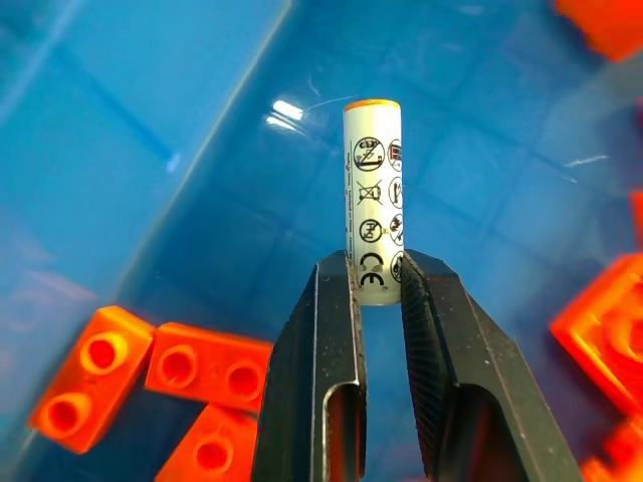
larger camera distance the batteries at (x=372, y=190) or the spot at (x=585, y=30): The spot at (x=585, y=30)
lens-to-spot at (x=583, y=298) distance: 119 mm
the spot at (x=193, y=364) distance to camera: 103 mm
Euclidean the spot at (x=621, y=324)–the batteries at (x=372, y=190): 82 mm
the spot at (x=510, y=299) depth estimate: 119 mm
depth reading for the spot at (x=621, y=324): 111 mm
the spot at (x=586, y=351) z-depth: 109 mm
